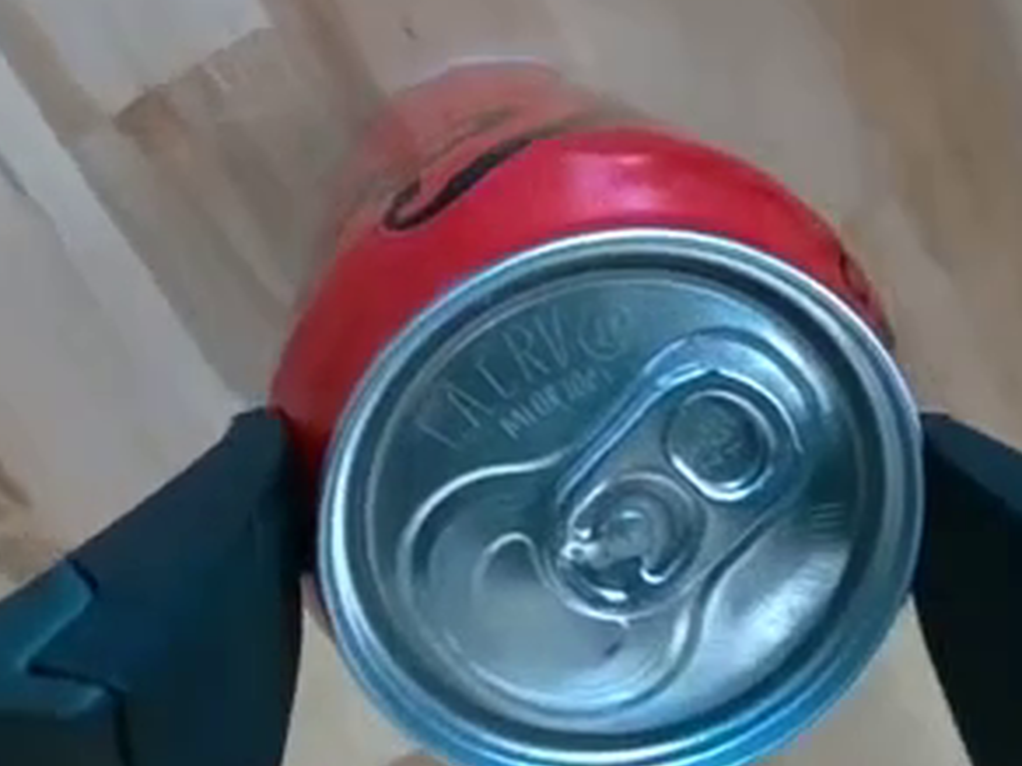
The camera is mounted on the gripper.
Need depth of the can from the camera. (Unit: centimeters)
about 9.9 centimeters

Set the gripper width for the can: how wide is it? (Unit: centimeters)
about 6.2 centimeters

